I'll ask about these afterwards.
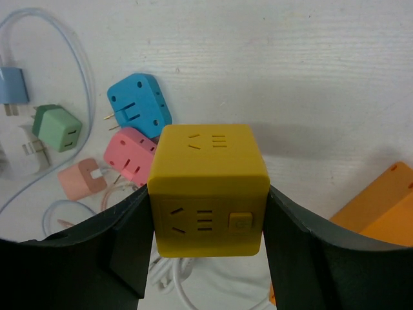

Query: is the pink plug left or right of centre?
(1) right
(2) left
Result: 2
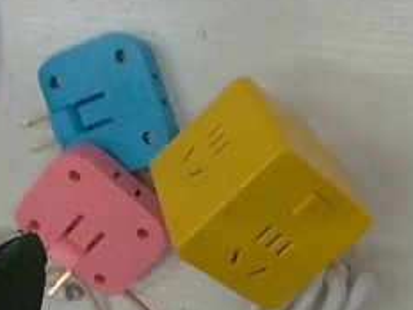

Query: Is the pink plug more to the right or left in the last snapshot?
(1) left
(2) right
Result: 1
